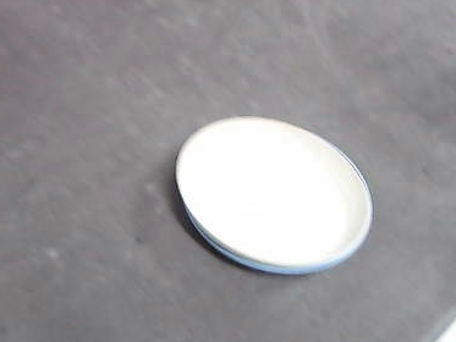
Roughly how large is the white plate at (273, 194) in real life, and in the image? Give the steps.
Real size ≈ 20.5 cm
Edge pixels: (180, 153), (363, 238)
Size in pixels = √((363 − 180)² + (238 − 153)²) = 202 px
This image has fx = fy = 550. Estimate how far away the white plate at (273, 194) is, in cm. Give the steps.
Distance from the camera = focal length × real size ÷ size in pixels = 550 × 20.5 ÷ 202 = 55.8 cm
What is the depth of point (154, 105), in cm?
66.3
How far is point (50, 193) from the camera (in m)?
0.564
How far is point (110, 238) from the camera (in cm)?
54.1
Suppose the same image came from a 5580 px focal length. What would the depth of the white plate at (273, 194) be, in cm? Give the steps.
Distance from the camera = focal length × real size ÷ size in pixels = 5580 × 20.5 ÷ 202 = 566.3 cm
